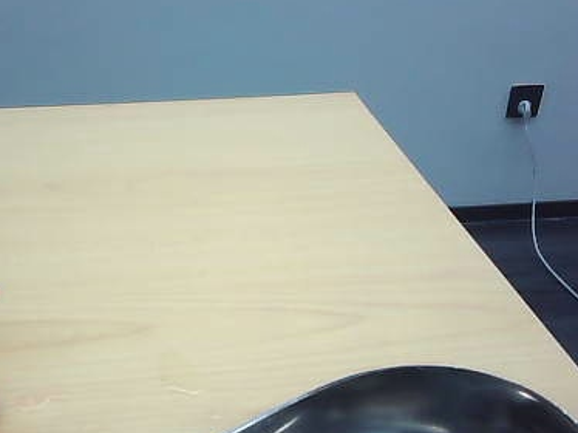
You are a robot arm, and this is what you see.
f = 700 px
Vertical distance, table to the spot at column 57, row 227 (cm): 0.0
